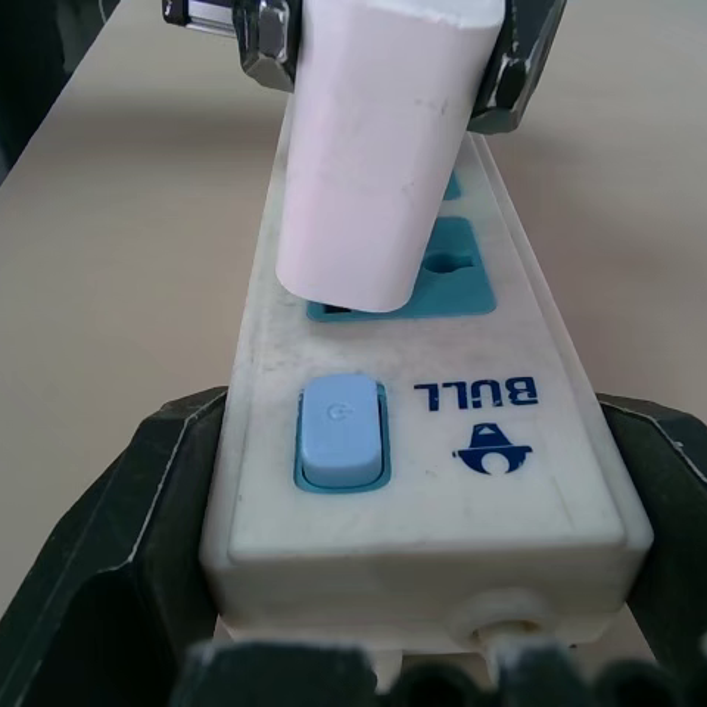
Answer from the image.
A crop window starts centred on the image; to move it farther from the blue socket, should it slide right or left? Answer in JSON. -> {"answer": "left"}
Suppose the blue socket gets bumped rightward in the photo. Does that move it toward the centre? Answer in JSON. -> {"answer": "no"}
